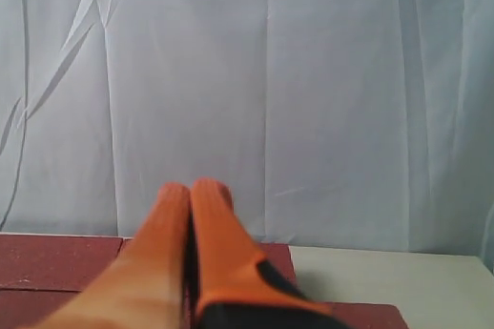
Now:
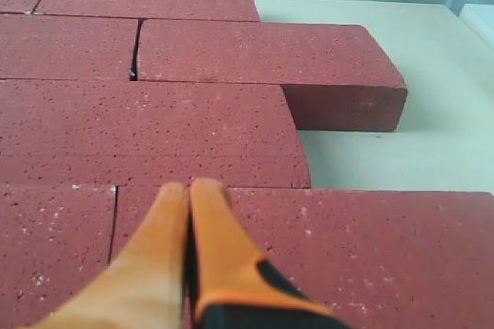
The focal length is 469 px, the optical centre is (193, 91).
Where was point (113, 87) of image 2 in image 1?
out of view
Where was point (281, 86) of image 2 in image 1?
out of view
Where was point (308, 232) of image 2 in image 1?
out of view
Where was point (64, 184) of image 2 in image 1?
out of view
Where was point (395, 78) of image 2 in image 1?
out of view
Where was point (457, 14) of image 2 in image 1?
[490, 269]
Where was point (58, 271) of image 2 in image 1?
out of view
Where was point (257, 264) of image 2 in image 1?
on the gripper
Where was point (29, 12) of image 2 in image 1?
hidden
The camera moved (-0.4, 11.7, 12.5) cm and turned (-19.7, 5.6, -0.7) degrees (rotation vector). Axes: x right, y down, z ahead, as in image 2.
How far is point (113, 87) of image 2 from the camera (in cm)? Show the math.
Same point in image 1: out of view, so can't triangulate
Depth ≈ 37.9 cm
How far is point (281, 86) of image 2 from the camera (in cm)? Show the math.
Same point in image 1: out of view, so can't triangulate
Depth ≈ 39.7 cm
